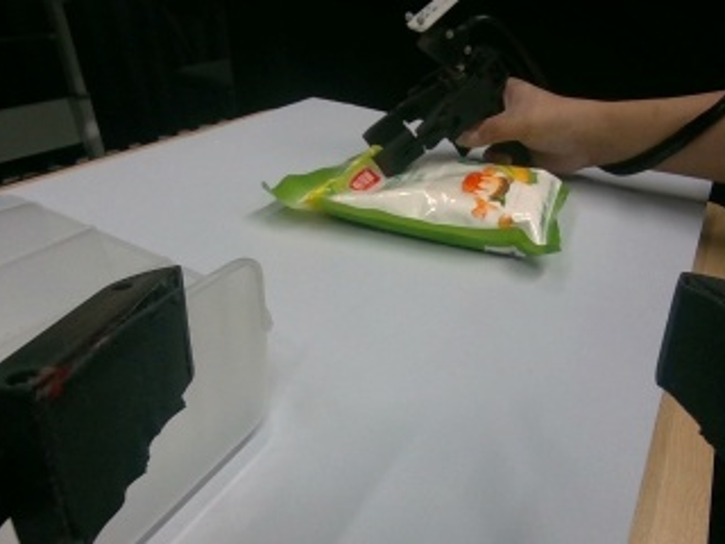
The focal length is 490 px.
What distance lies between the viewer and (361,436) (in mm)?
211

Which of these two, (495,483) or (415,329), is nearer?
(495,483)

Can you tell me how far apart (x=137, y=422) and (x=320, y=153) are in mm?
469

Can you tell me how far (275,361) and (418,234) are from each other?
0.149 metres

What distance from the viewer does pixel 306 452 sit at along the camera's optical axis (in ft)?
0.670

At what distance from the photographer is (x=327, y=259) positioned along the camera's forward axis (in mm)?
336

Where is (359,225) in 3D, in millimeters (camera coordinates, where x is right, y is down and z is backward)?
(-2, -36, -380)

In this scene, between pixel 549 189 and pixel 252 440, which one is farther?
pixel 549 189

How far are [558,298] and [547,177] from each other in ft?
0.379

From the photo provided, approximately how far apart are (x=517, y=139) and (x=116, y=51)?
7.164 feet

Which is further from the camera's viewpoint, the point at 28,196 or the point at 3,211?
the point at 28,196

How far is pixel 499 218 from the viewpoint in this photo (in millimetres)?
327

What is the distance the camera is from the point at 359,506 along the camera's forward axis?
0.184 metres

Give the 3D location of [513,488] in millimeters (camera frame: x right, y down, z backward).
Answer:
(59, 85, -190)

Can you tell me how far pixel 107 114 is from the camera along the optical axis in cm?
216.7

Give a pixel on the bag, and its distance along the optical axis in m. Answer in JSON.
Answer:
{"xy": [454, 205], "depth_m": 0.341}

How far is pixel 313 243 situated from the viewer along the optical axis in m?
0.354

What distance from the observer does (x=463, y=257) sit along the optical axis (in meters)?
0.340
